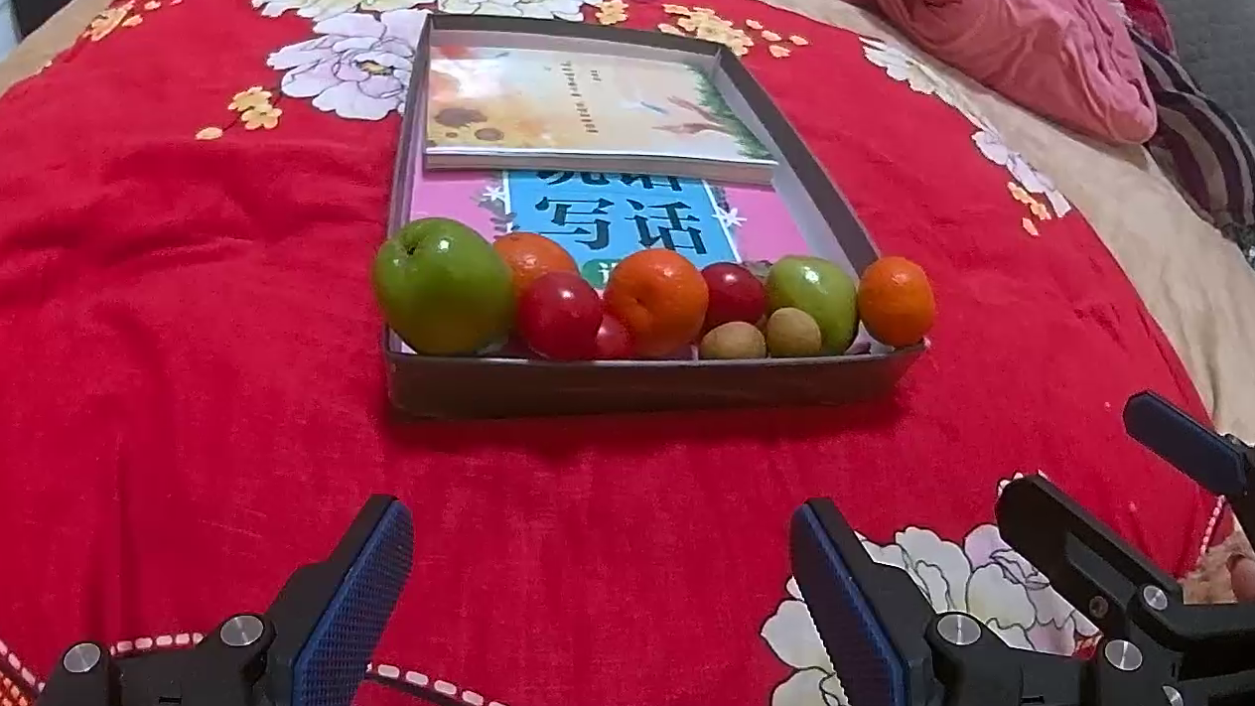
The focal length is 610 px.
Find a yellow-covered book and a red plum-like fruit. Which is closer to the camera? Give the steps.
Yellow-covered book: pixel (591, 115), depth ≈ 34.5 cm
Red plum-like fruit: pixel (560, 315), depth ≈ 19.3 cm
Compare the depths: 19.3 < 34.5
Closer to the camera: red plum-like fruit
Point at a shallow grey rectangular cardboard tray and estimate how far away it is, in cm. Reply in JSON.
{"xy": [640, 383], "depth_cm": 21.6}
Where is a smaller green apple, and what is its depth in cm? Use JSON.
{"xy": [812, 299], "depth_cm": 24.2}
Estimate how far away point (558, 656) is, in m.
0.172
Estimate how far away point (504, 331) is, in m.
0.200
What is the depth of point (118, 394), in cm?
18.2
